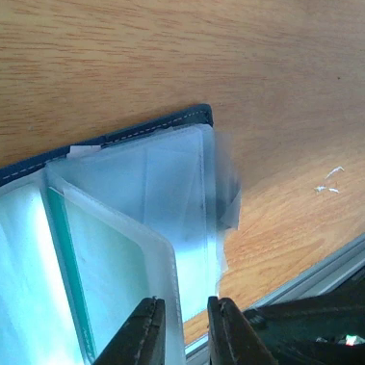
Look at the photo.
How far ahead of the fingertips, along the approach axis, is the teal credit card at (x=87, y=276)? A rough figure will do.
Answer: About 4 cm.
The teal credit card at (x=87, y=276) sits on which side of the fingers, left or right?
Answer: Left.
